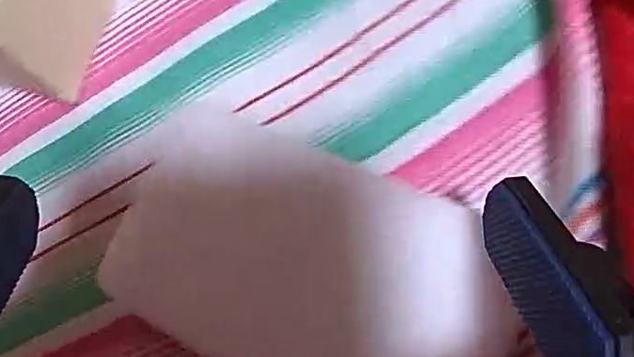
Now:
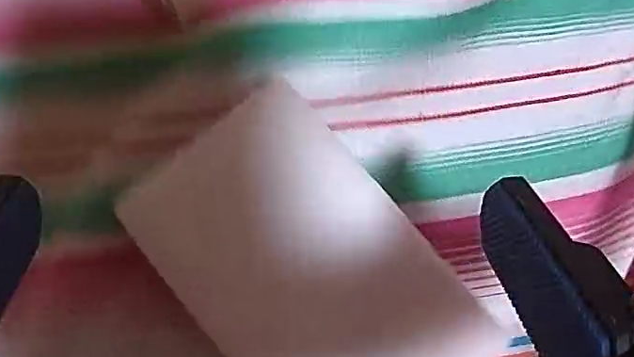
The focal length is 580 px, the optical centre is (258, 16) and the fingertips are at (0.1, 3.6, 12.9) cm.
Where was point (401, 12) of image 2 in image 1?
[263, 5]
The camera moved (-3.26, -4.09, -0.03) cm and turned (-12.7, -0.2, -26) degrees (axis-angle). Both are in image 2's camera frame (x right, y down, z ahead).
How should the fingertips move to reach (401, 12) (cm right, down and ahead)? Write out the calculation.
Match in image 1: (263, 5)
Lens distortion: small
With the camera's turn undone = (263, 5) rotated by (12.7, 0.2, 26) degrees = (299, -118)
Parallax in y = -118 - 12 = -130 px
Pixels from centre = -118 - 16 = -134 px
Depth = (focal length * move down - pixels from centre * move ahead) / parallax = (580 * (-4.09) - (-134) * (-0.03)) / (-130) = (-2372.2 - 4.02) / (-130) = -2376.22 / (-130) = 18.3 cm
Right of the camera = (x - centre x) * depth / focal length = (401 - 258) * 18.3 / 580 = 4.5 cm
Down from the camera = (y - centre y) * depth / focal length = (12 - 16) * 18.3 / 580 = -0.1 cm
From the fingertips = (right, down, depth) - fingertips = (4.5, -0.1, 18.3) - (0.1, 3.6, 12.9) = (4.4, -3.7, 5.4) cm
Between the fingers? no
